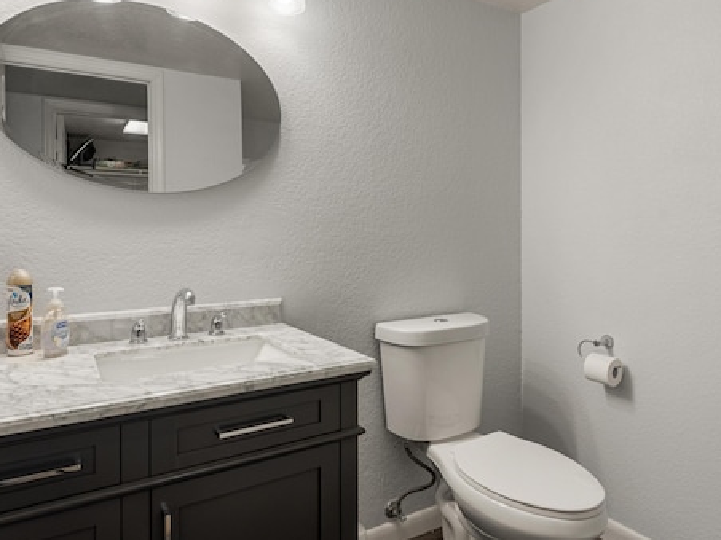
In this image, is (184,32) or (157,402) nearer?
(157,402)

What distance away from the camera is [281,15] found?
1.74 metres

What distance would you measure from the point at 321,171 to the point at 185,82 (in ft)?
1.67

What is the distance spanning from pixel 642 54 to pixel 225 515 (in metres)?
1.96

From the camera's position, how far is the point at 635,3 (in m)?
1.90

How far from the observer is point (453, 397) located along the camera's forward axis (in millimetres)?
1890

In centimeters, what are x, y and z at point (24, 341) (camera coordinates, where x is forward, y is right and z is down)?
(132, -82, 17)

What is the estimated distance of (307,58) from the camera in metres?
1.80

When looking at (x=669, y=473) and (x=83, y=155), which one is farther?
(x=669, y=473)

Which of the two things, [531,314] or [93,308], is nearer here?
[93,308]

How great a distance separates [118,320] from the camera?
4.95ft

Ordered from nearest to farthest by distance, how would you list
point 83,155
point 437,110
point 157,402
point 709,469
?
1. point 157,402
2. point 83,155
3. point 709,469
4. point 437,110

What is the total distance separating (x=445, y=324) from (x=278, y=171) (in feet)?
2.59

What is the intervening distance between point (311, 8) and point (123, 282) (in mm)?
1081

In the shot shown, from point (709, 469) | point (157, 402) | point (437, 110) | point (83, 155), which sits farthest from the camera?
point (437, 110)

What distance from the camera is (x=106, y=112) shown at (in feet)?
4.91

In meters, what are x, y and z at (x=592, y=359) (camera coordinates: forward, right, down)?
(1.96, 0.85, 0.33)

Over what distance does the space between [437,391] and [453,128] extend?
1042 mm

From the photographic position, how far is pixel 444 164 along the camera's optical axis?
2.14 m

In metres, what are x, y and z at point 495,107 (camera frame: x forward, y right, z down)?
(2.27, 0.57, -0.69)

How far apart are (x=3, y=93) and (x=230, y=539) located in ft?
3.98

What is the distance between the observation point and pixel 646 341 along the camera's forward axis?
6.25 ft

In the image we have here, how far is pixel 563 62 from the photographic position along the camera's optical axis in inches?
84.9
